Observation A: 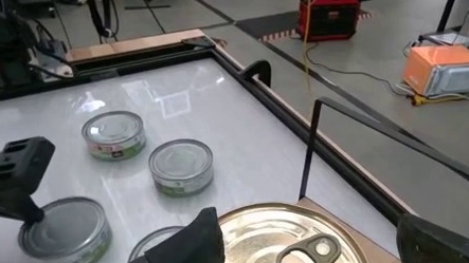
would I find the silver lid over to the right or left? left
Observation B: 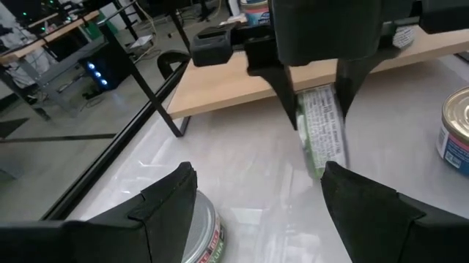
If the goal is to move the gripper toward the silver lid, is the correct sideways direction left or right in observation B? right
